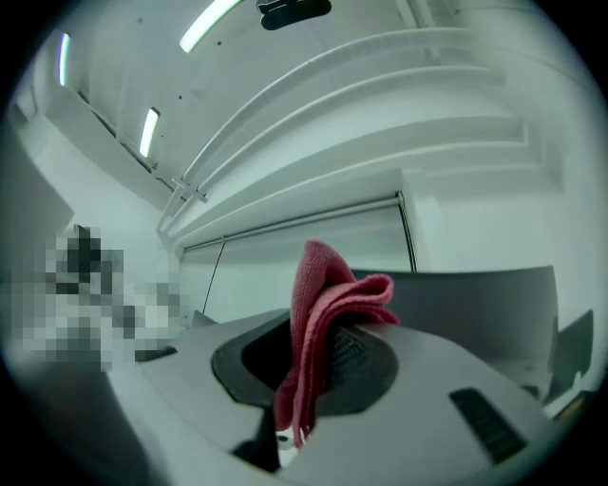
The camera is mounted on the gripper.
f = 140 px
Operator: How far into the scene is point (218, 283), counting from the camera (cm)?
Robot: approx. 130.2 cm
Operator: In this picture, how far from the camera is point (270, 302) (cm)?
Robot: approx. 88.8 cm
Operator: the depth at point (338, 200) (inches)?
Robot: approx. 33.6 in
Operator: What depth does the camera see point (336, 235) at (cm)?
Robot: approx. 84.8 cm
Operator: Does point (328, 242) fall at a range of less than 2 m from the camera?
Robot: yep
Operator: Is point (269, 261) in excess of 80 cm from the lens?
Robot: yep
